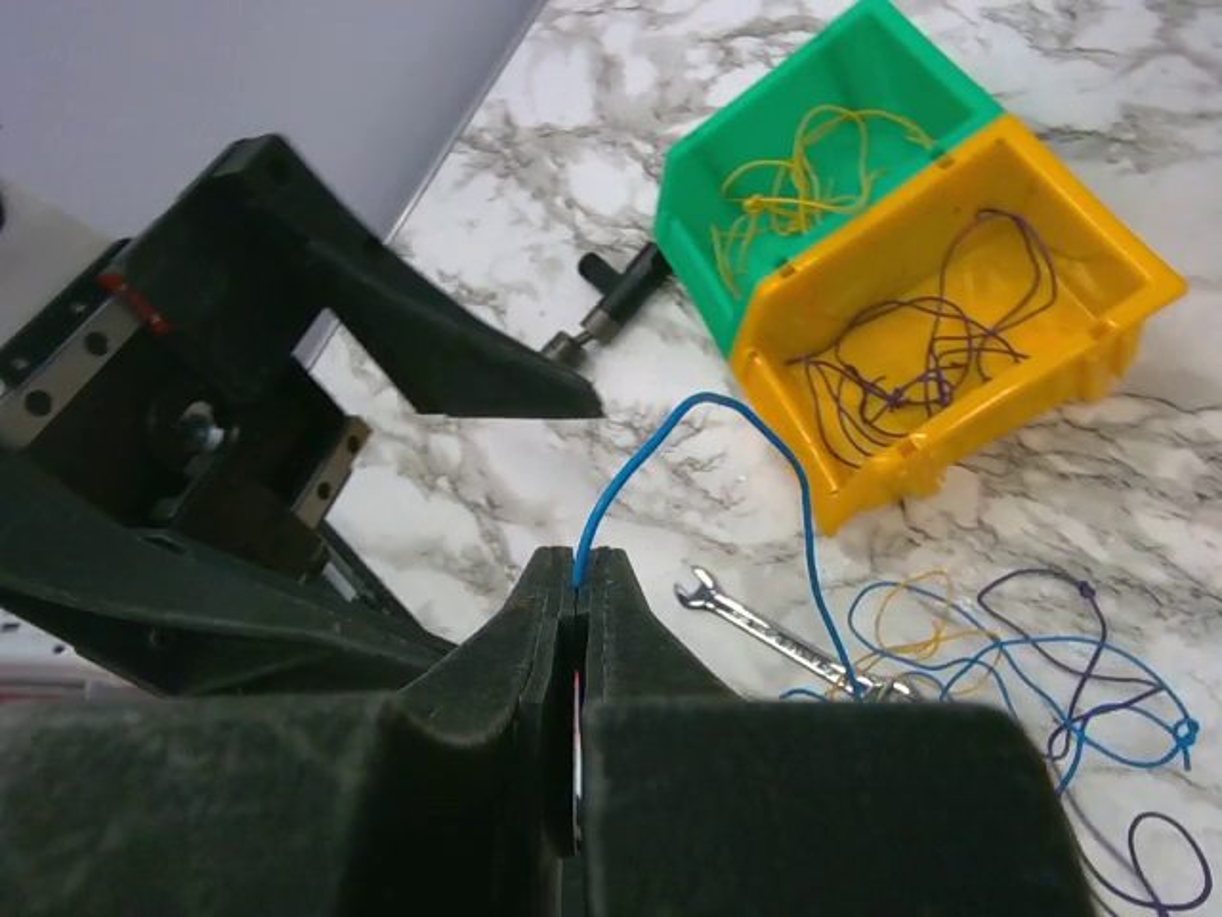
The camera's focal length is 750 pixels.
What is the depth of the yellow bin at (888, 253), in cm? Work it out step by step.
Actual size ≈ 12.7 cm
Opposite edges: (870, 210), (1016, 425)
Apparent size = sqrt((1016 - 870)^2 + (425 - 210)^2) = 260 px
Distance from the camera = focal length * actual size / apparent size = 750 * 12.7 / 260 = 36.6 cm
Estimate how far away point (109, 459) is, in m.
0.191
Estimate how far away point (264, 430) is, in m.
0.232
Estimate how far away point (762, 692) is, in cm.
40.5
